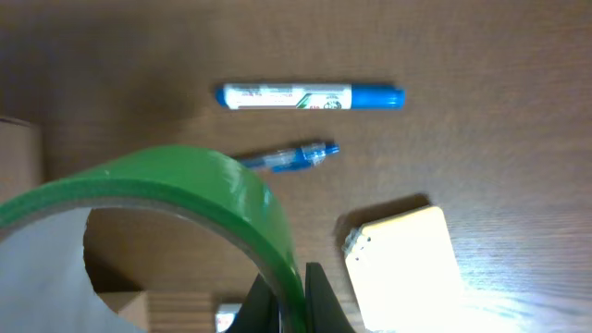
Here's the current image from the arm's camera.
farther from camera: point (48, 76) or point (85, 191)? Point (48, 76) is more distant.
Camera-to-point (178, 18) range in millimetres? Maybe 238 millimetres.
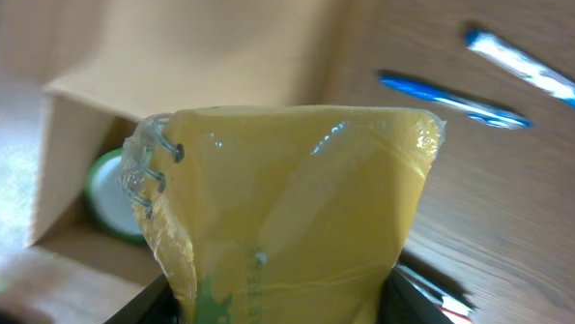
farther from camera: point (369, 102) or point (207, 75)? Point (369, 102) is more distant.
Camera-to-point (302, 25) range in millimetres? Maybe 208 millimetres.
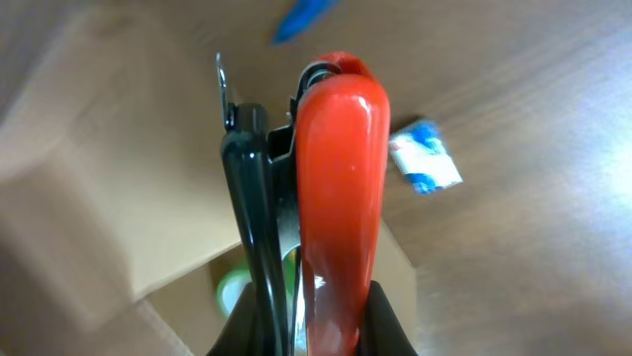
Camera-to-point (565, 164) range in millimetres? Maybe 229 millimetres.
